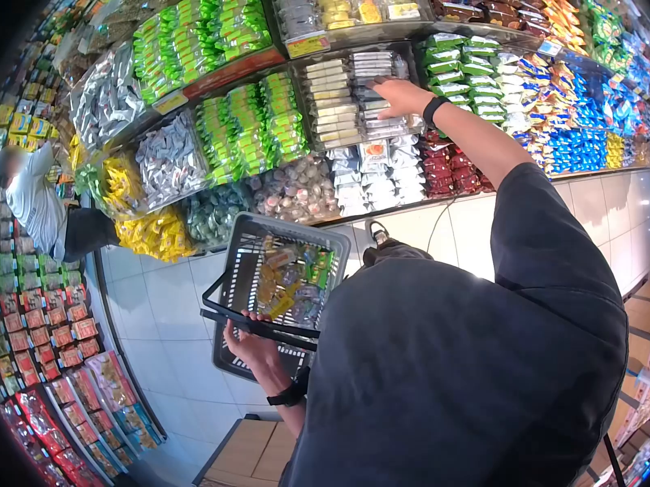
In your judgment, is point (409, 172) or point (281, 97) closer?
point (281, 97)

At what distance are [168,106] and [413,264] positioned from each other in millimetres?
589

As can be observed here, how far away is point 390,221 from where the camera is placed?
143.0 centimetres

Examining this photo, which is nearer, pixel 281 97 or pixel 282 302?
pixel 281 97

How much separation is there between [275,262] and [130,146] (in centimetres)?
65.7

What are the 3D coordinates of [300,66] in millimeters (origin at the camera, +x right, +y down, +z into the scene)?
(-71, -449, 516)

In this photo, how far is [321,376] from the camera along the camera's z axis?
35.1 cm

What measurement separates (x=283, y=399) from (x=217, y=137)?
662 mm

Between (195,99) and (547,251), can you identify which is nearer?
(547,251)

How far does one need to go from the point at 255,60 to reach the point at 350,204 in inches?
21.16

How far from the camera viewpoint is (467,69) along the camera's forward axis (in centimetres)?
42.6

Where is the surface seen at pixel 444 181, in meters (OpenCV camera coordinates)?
(0.388, -0.206, 0.734)

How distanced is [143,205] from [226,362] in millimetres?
586

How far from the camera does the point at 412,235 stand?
4.494 ft

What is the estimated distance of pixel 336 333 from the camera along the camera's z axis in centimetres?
37.9

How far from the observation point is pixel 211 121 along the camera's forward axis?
580 millimetres

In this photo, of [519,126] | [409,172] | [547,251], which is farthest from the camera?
[409,172]

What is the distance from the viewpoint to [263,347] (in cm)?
46.6

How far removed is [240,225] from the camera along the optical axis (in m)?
0.681

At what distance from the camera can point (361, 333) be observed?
320 mm

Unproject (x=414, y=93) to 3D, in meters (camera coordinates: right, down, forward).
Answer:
(0.175, -0.303, 0.412)

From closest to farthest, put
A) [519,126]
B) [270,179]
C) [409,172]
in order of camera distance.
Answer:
[519,126]
[409,172]
[270,179]

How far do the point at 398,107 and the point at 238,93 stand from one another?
16.14 inches
